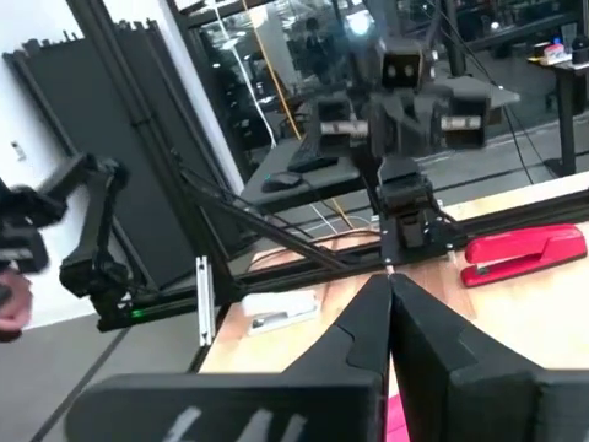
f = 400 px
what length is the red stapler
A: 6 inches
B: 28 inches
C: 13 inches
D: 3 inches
A

